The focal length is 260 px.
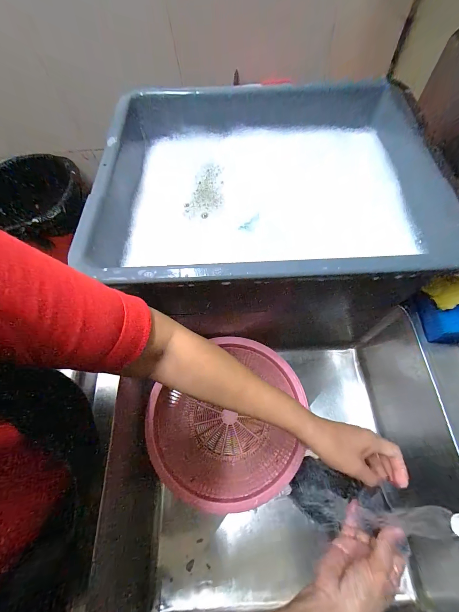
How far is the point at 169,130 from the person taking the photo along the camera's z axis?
0.584 meters

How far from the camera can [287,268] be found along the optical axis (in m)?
0.307

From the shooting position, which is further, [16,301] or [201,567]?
[201,567]

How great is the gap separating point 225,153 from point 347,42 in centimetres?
62.1

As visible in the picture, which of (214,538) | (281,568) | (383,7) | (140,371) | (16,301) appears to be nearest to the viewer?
(16,301)

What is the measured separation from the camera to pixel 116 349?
232 mm

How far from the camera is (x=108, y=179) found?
0.441m

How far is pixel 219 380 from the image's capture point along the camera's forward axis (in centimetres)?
29.1

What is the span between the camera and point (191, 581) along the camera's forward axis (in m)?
0.479

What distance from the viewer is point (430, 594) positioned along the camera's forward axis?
43.2 centimetres

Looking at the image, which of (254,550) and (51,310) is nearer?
(51,310)

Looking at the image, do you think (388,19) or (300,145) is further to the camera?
(388,19)

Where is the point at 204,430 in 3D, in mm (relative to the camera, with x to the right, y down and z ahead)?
(-58, 299, 603)

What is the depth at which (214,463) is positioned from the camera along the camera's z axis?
0.563 meters

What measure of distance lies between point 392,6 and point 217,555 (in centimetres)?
133.5

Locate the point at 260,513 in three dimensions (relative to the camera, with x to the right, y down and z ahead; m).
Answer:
(0.069, 0.453, 0.533)

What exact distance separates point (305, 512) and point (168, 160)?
2.635ft

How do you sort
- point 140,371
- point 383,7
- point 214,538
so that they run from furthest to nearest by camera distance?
1. point 383,7
2. point 214,538
3. point 140,371

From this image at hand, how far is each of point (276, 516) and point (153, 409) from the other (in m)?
0.350

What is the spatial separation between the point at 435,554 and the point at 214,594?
0.443 metres

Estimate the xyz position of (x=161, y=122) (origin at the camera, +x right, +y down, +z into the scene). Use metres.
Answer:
(-0.142, -0.391, 0.577)

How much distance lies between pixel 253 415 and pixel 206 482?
333 millimetres

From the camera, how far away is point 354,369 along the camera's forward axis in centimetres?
64.0
